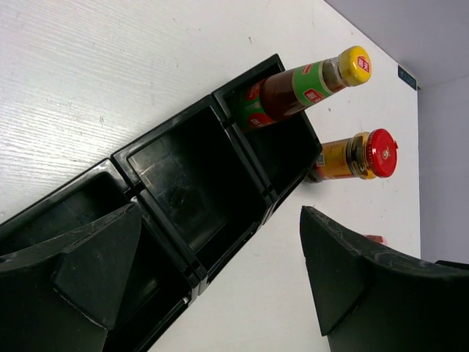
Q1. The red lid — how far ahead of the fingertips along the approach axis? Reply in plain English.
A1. 19.1 centimeters ahead.

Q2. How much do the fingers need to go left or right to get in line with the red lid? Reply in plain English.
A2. It's 20.5 centimeters right.

